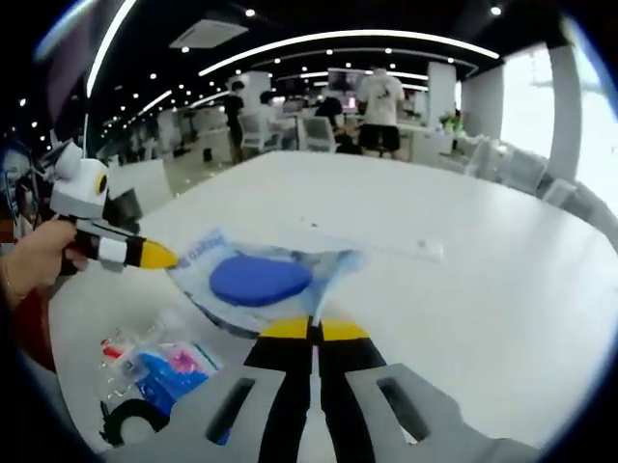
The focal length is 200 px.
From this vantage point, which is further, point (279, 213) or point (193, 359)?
point (279, 213)

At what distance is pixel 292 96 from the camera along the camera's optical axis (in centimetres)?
282.6

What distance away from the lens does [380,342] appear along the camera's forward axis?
0.598 ft

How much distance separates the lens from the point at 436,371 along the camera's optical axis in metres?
0.139

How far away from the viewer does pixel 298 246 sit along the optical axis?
0.329 metres

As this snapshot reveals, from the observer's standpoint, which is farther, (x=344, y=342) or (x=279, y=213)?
(x=279, y=213)

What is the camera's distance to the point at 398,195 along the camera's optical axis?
483 mm

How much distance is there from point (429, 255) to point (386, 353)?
185 millimetres

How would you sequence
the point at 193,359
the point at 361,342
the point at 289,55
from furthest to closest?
the point at 289,55
the point at 193,359
the point at 361,342

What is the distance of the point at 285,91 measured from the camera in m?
2.742

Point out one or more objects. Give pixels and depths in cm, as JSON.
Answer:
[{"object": "long white strip", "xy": [372, 241], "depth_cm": 33.1}]

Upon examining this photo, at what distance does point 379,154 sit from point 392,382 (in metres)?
2.646

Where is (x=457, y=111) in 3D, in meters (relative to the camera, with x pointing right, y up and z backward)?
(3.647, 2.953, -3.602)

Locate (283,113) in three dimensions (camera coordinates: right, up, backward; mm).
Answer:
(-500, 1929, -3044)

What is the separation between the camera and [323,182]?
568 mm

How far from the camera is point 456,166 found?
6.209 ft

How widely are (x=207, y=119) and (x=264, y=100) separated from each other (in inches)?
110.97

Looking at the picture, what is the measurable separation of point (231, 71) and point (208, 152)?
229.9 cm
